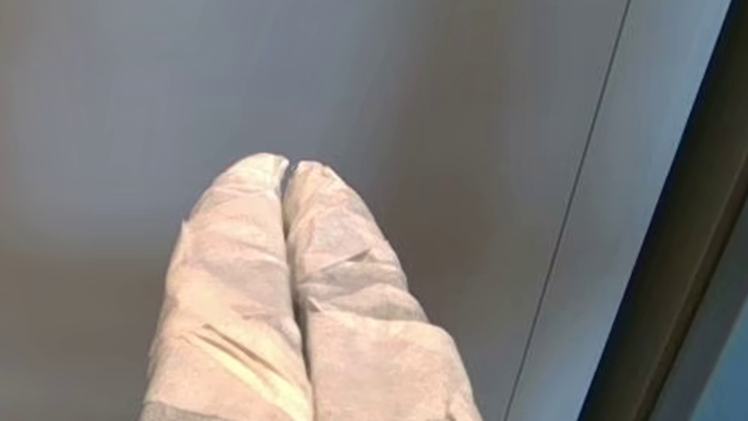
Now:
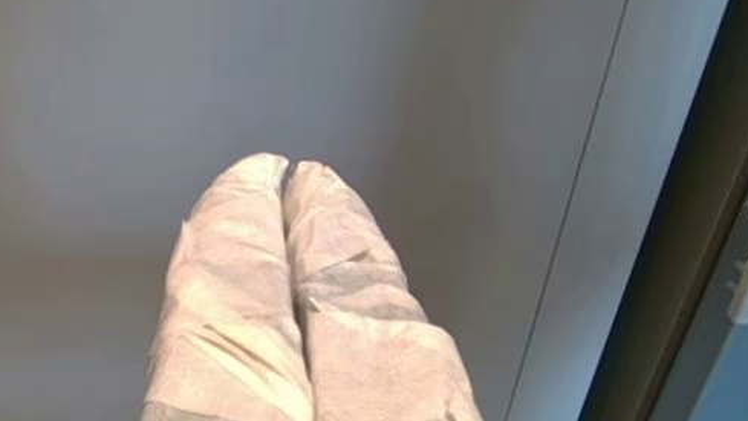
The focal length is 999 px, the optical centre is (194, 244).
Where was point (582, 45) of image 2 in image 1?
out of view
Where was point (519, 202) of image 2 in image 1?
[560, 46]
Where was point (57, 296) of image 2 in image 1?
[39, 157]
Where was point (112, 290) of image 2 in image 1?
[101, 149]
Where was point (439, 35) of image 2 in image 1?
out of view
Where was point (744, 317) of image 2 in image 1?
out of view
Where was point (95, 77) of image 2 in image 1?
out of view
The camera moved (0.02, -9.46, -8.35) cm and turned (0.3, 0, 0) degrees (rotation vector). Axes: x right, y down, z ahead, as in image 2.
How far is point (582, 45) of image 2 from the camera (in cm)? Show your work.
Same point in image 1: out of view, so can't triangulate
Estimated depth ≈ 64.8 cm
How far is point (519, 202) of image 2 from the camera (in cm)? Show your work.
Same point in image 1: (560, 46)
Lens distortion: small
With the camera's turn undone = (560, 46) rotated by (-0.3, 0, 0) degrees = (560, 51)
Shift in y = 51 - 202 = -151 px
Pixels from centre = 51 - 244 = -193 px
Depth = (focal length * move down - pixels from centre * move ahead) / shift = (999 * (-9.46) - (-193) * (-8.35)) / (-151) = (-9450.54 - 1611.55) / (-151) = -11062.09 / (-151) = 73.3 cm
